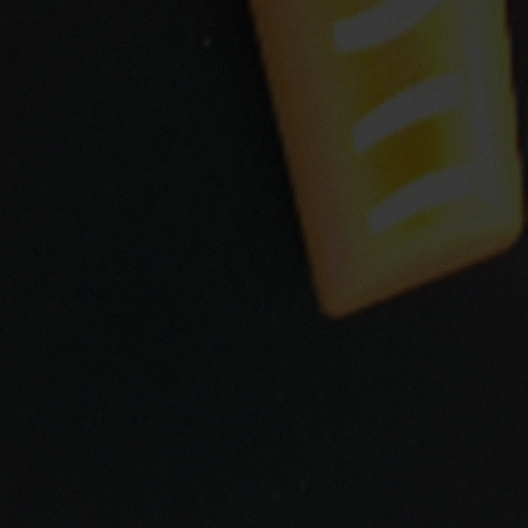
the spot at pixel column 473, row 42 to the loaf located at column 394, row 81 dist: 15 mm
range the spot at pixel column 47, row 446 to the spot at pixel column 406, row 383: 94 mm
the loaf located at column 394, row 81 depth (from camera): 127 mm
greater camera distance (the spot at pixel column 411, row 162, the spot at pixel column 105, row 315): The spot at pixel column 105, row 315
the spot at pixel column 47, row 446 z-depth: 180 mm
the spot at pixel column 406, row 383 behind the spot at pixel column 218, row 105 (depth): 28 mm
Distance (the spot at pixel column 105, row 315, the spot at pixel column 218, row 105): 49 mm
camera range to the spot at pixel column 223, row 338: 172 mm
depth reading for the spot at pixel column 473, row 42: 128 mm
